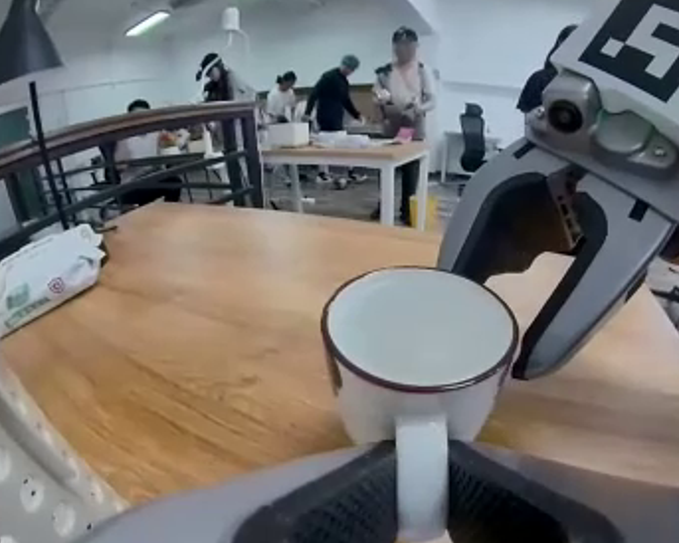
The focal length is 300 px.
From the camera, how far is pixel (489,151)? Roughly 3.57 m.
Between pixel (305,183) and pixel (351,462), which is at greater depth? Pixel (305,183).
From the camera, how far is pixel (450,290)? Roughly 0.12 m.
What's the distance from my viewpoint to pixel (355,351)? Roughly 0.10 m.
